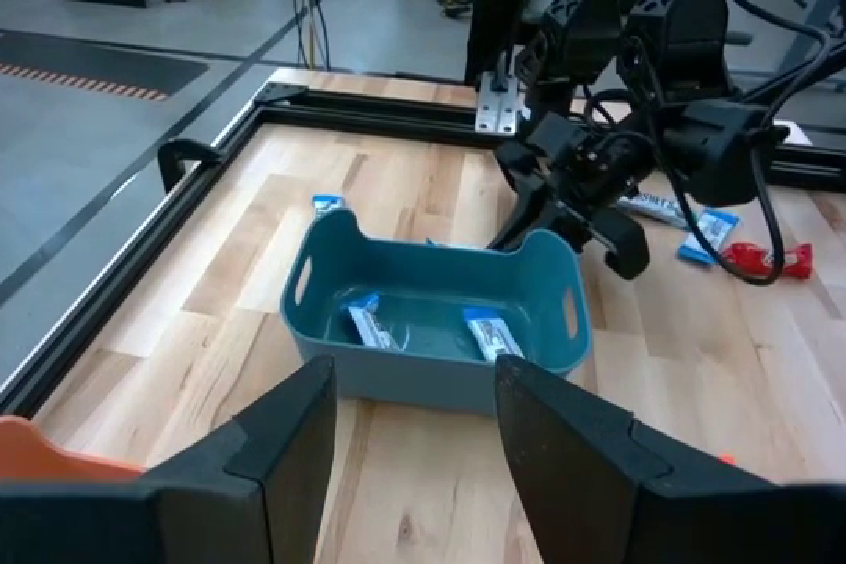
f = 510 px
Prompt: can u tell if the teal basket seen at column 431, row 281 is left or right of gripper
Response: Right.

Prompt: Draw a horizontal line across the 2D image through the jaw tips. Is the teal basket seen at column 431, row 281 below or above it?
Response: Above.

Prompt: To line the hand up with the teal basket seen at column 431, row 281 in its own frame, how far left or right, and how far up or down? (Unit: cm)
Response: Right: 4 centimeters, down: 9 centimeters.

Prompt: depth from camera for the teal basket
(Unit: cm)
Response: Around 44 centimeters.

